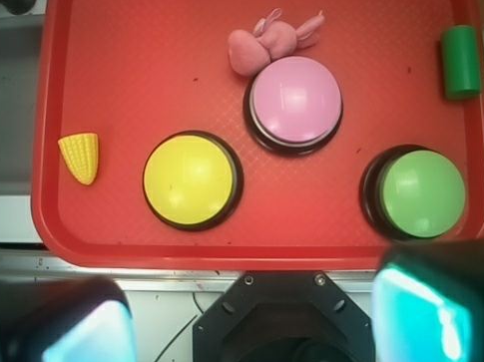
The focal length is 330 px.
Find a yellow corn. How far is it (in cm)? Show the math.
Position in the image: (79, 156)
Opposite edges: (78, 134), (78, 181)
Size in pixels = 181 − 134 = 47 px
Physical size ≈ 3.9 cm
Distance = focal length × physical size / size in pixels = 330 × 3.9 / 47 = 27.4 cm
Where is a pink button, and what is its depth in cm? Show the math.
Position in the image: (295, 102)
Opposite edges: (249, 102), (341, 102)
Size in pixels = 341 − 249 = 92 px
Physical size ≈ 7.3 cm
Distance = focal length × physical size / size in pixels = 330 × 7.3 / 92 = 26.2 cm
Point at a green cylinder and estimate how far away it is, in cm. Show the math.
Position in the image: (459, 62)
Opposite edges: (457, 26), (464, 98)
Size in pixels = √((464 − 457)² + (98 − 26)²) = 72 px
Physical size ≈ 6.5 cm
Distance = focal length × physical size / size in pixels = 330 × 6.5 / 72 = 29.8 cm
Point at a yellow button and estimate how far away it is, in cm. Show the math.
Position in the image: (193, 181)
Opposite edges: (144, 180), (233, 180)
Size in pixels = 233 − 144 = 89 px
Physical size ≈ 6.9 cm
Distance = focal length × physical size / size in pixels = 330 × 6.9 / 89 = 25.6 cm
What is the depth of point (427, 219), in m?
0.256
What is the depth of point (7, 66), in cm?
30.6
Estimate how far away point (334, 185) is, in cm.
29.0
